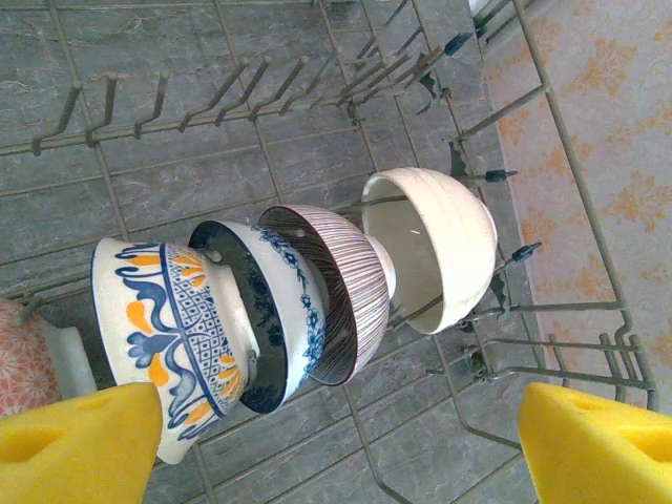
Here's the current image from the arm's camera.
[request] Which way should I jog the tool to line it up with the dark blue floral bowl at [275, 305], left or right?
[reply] left
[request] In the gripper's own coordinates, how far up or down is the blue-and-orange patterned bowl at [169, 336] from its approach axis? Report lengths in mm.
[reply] 37 mm down
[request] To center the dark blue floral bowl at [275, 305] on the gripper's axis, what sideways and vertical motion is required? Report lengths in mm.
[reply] 31 mm left, then 37 mm down
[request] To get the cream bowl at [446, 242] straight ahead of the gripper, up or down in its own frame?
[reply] down
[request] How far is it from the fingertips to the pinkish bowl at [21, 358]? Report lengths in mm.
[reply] about 153 mm
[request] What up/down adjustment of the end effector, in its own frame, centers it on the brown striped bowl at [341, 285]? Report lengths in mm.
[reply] 36 mm down
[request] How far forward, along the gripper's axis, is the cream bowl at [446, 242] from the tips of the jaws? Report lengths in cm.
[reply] about 14.2 cm
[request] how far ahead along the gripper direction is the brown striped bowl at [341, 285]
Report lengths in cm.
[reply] about 11.3 cm
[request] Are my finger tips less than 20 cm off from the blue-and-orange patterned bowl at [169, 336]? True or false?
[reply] true
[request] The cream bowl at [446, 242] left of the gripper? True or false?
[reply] false
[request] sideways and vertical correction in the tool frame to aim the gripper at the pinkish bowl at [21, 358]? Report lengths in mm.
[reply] 133 mm left, then 43 mm down
